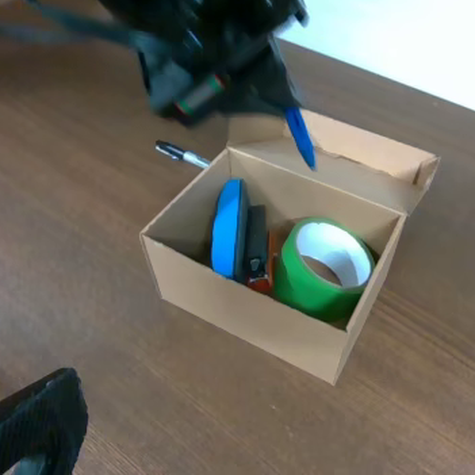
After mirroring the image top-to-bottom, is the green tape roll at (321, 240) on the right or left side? right
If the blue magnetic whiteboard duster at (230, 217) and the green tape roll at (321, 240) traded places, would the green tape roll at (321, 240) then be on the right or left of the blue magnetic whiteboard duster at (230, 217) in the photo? left
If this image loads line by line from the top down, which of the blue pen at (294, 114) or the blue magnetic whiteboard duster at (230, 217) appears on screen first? the blue pen
